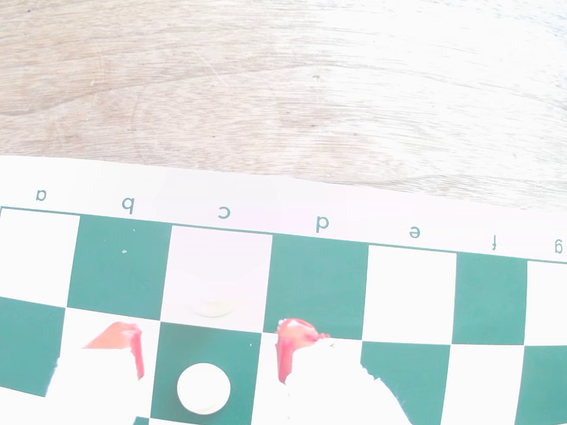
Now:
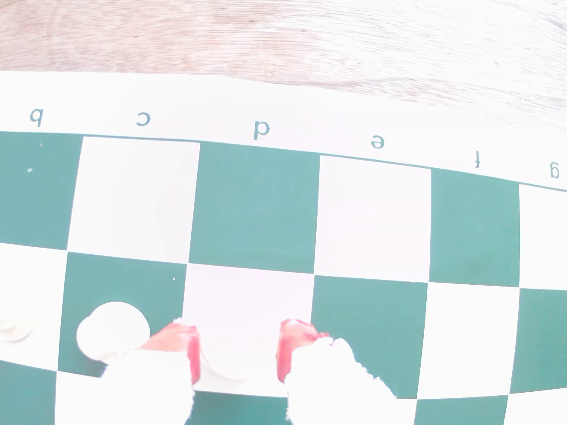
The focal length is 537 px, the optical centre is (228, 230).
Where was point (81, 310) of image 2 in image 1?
[172, 370]
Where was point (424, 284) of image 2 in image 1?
[447, 346]
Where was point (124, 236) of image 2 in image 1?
[209, 310]
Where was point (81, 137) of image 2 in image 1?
[170, 225]
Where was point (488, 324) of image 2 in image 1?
[497, 376]
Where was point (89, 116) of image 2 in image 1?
[176, 207]
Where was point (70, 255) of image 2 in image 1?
[163, 324]
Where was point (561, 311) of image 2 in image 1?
[559, 362]
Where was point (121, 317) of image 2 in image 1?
[208, 376]
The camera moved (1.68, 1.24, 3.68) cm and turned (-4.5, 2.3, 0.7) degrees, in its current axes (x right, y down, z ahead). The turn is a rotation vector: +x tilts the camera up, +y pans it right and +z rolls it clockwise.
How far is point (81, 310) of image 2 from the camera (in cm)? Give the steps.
Match in image 1: (172, 370)
Lens distortion: too large to triangulate
Estimated depth ≈ 15.4 cm
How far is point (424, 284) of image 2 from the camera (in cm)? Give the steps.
Match in image 1: (447, 346)
Lens distortion: too large to triangulate
Estimated depth ≈ 15.7 cm
